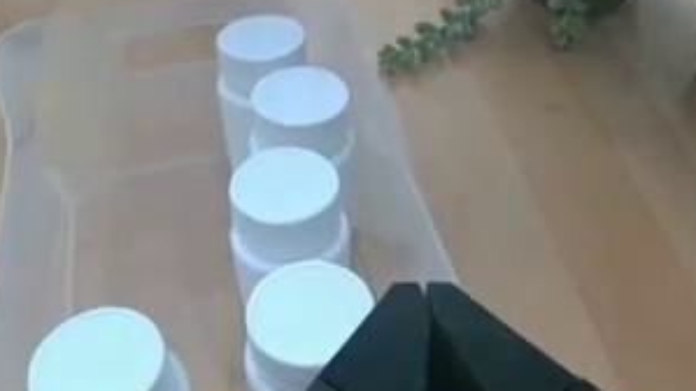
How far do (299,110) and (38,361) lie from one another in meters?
0.121

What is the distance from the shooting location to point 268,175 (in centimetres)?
24.5

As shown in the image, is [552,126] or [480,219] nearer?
[480,219]

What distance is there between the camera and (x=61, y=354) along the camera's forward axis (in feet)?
0.648

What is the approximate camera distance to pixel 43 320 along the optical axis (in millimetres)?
298

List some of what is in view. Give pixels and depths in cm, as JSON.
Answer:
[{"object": "basket", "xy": [22, 203], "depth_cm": 34.5}]

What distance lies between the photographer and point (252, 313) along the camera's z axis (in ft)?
0.672

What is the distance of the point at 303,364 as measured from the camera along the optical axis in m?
0.192

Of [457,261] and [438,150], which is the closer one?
[457,261]

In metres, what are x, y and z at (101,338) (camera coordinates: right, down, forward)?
(-0.066, 0.038, 0.201)

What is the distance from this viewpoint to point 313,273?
212 mm

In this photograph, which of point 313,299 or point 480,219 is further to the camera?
point 480,219

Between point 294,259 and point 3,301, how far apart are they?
0.143 m

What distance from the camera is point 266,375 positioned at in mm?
204

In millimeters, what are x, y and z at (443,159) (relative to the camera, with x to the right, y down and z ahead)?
(45, -17, 358)

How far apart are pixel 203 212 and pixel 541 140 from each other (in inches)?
6.46

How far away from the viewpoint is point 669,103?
0.383m

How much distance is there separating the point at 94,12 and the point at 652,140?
0.330 m
